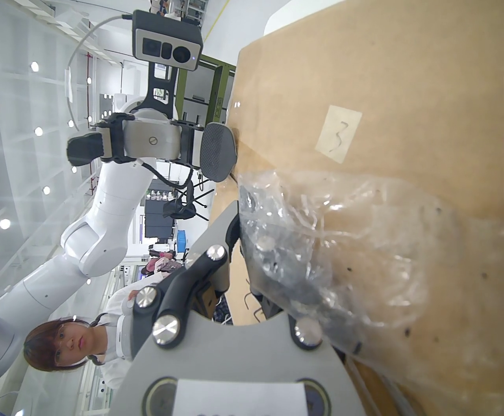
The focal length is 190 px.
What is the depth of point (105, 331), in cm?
73.0
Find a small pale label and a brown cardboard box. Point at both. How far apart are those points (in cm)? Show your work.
Small pale label: at (341, 121), depth ≈ 7.5 cm
Brown cardboard box: at (389, 88), depth ≈ 5.7 cm
Difference across the image ≈ 0.9 cm
Depth difference = 7.5 - 5.7 = 1.8 cm
Total distance = √(difference across the image² + depth difference²) = √(0.9² + 1.8²) = 2.0 cm
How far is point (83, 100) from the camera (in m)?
5.139
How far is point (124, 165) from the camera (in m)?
0.315
